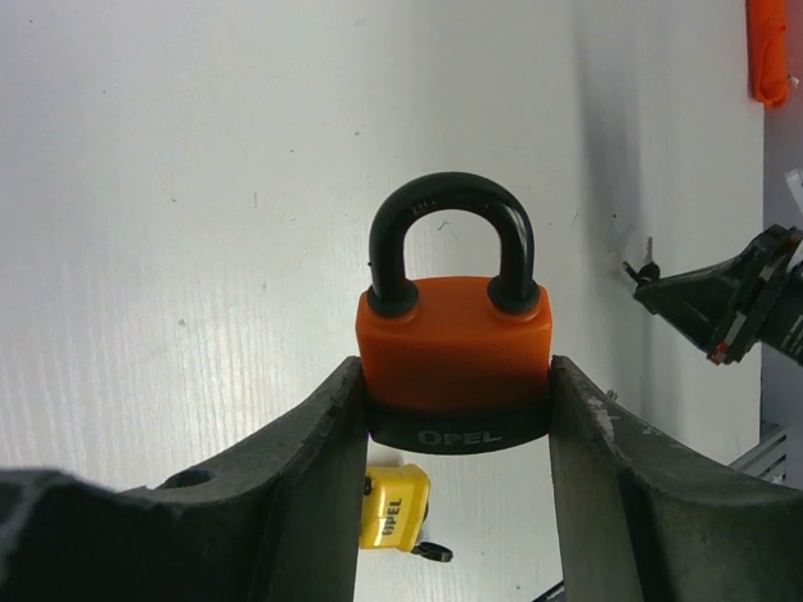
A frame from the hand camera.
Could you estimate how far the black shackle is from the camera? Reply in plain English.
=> Depth: 10.4 cm.
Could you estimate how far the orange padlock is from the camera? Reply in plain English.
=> Depth: 11.9 cm.
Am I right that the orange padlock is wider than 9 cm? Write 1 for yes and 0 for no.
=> 0
